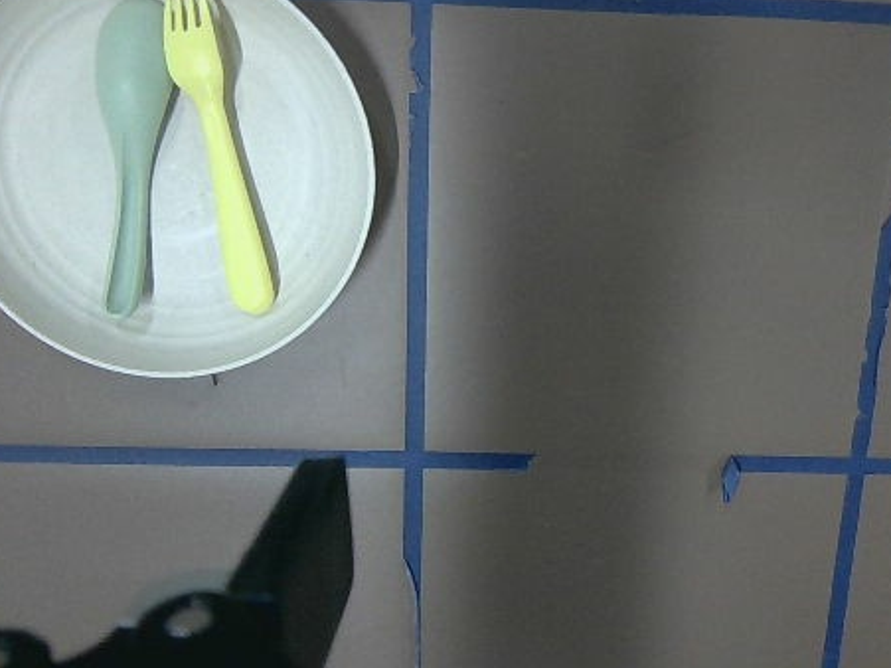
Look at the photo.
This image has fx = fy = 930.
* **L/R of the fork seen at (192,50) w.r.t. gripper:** Left.
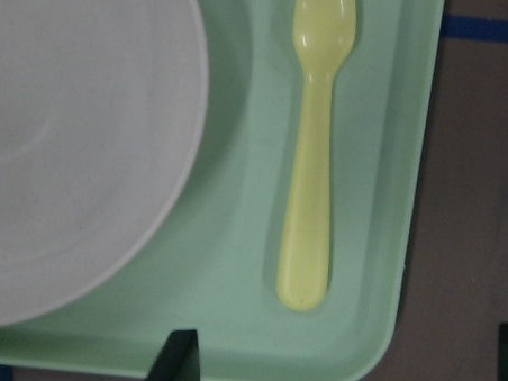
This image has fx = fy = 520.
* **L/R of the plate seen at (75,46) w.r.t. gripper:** Left.
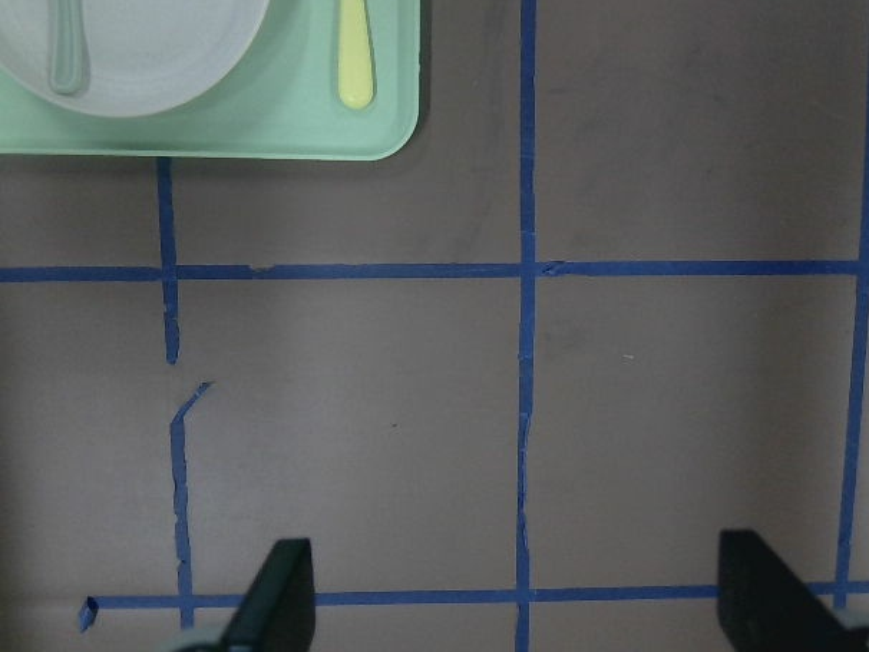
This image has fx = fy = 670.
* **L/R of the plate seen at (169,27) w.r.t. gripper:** Left.
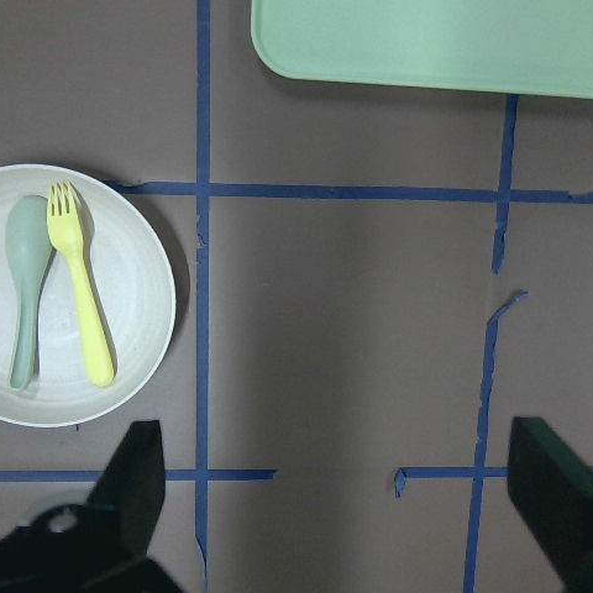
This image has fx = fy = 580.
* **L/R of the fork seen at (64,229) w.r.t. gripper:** Left.
